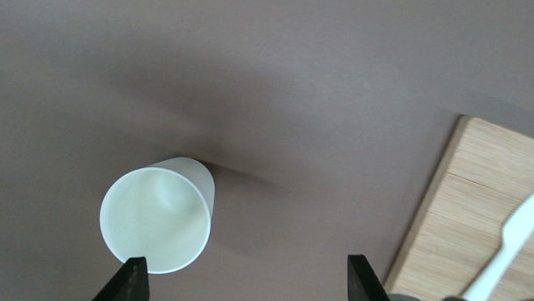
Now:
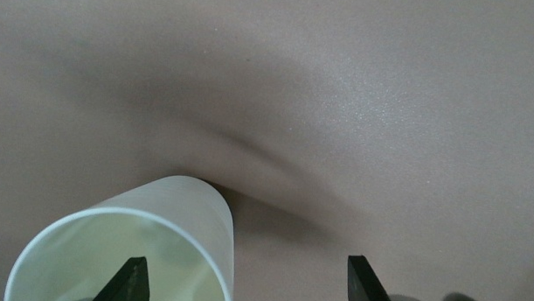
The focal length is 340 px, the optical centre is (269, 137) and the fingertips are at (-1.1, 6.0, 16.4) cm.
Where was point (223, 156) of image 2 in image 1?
[206, 142]
